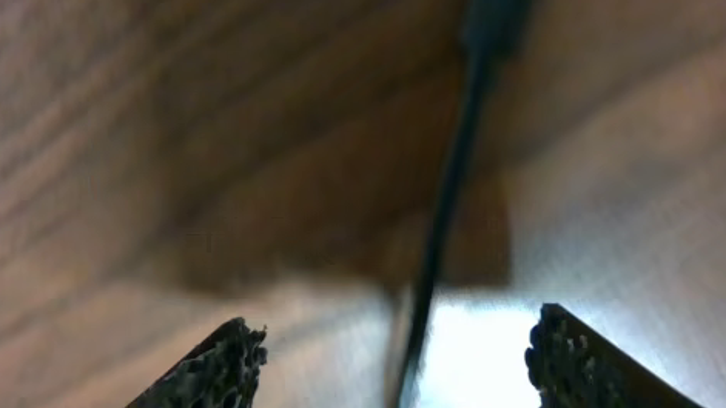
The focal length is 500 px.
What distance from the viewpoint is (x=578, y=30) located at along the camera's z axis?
96mm

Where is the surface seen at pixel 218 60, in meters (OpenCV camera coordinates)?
(-0.030, -0.030, 0.104)

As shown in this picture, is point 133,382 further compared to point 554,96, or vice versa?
point 133,382

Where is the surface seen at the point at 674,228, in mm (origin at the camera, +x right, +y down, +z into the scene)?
(66, 5, 104)

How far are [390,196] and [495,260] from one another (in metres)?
0.027

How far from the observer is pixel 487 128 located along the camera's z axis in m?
0.102

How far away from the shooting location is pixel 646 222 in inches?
4.10

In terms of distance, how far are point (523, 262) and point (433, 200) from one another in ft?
0.079

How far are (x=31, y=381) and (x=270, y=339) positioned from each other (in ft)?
0.204

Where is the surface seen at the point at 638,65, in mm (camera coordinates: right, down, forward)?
(55, -28, 97)

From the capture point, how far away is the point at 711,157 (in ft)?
0.327

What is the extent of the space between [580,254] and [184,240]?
0.088 meters

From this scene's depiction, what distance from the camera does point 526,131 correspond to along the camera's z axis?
0.102 m

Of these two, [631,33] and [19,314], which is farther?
[19,314]

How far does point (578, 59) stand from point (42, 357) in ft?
0.463

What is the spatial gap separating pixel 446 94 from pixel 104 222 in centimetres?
8.2

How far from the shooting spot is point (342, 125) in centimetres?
10.5

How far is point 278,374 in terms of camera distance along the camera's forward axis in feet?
0.397

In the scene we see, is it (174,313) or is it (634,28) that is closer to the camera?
(634,28)

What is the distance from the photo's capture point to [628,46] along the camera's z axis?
0.096 m

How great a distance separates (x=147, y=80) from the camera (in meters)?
0.106
